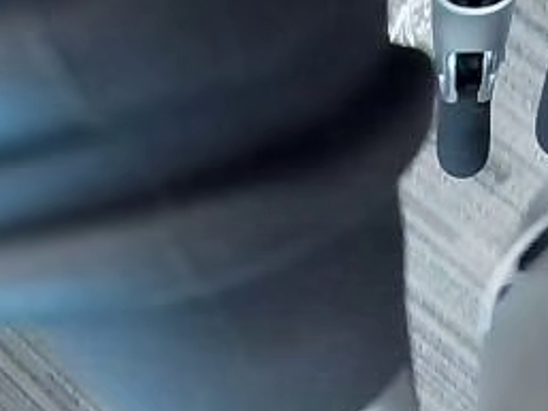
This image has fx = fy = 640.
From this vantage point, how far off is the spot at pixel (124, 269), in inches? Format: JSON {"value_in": 3.2}
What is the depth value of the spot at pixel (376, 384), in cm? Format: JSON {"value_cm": 10.1}
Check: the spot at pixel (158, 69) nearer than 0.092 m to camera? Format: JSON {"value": true}
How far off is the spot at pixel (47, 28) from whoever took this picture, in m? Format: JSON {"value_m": 0.068}
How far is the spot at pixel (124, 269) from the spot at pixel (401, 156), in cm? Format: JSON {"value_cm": 3.8}
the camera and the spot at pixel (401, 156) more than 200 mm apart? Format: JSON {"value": false}
